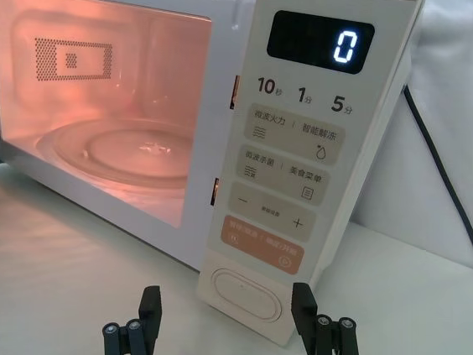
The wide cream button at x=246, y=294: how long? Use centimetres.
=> 5.8 centimetres.
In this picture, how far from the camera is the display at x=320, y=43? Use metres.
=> 0.172 metres.
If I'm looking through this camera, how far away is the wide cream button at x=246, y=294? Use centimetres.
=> 24.6 centimetres.
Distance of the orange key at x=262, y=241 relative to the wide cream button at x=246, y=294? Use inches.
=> 1.9 inches.
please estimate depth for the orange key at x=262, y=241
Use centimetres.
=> 22.5 centimetres.
